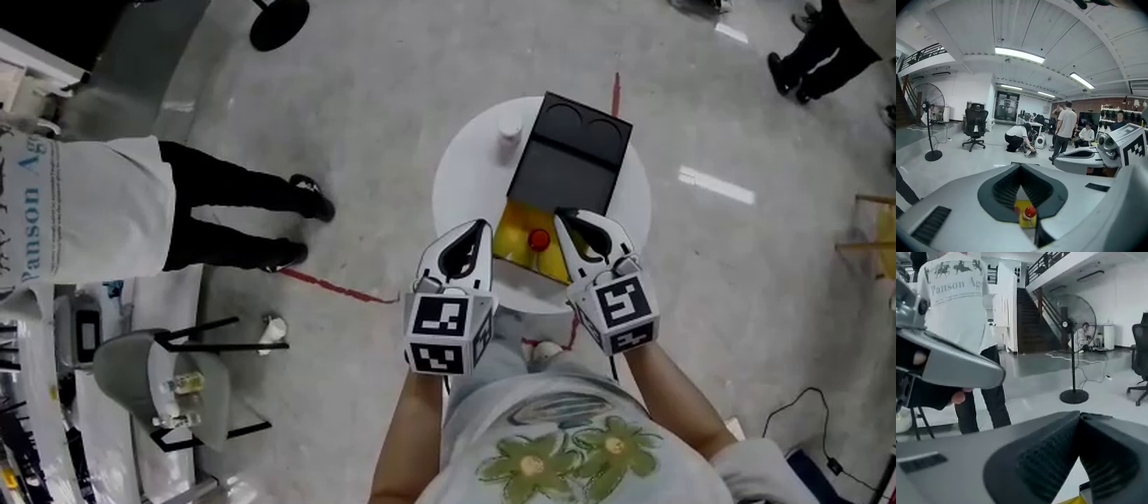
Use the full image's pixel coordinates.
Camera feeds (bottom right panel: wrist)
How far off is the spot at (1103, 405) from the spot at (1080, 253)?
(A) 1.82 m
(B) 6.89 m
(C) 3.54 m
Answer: (C) 3.54 m
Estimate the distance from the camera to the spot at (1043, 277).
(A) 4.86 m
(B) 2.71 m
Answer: (A) 4.86 m
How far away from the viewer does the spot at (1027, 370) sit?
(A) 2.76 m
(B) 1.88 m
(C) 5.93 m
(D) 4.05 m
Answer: (A) 2.76 m
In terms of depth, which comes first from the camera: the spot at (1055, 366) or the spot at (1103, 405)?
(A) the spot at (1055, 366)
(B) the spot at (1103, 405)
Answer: (B) the spot at (1103, 405)
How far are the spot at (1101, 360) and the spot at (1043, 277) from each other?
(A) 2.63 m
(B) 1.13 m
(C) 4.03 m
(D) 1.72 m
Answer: (C) 4.03 m
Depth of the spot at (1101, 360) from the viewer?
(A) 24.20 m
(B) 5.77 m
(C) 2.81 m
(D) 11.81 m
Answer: (C) 2.81 m
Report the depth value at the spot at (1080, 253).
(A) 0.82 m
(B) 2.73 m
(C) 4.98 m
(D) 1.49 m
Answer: (B) 2.73 m
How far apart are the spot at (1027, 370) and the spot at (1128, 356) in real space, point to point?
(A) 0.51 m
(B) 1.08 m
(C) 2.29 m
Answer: (C) 2.29 m
